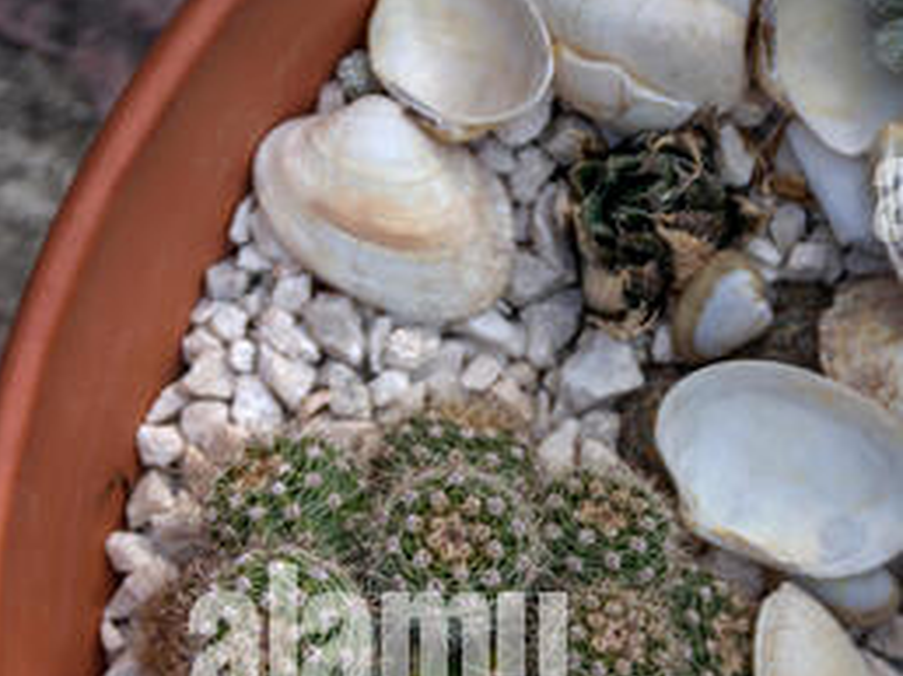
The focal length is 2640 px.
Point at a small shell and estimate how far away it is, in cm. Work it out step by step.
Position in the image: (386, 211)
Opposite edges: (264, 141), (505, 281)
Size in pixels = √((505 − 264)² + (281 − 141)²) = 279 px
Real size ≈ 5.4 cm
Depth = focal length × real size / size in pixels = 2640 × 5.4 / 279 = 51.1 cm
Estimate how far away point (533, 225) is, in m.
0.526
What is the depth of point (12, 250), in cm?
59.1
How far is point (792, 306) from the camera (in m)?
0.521
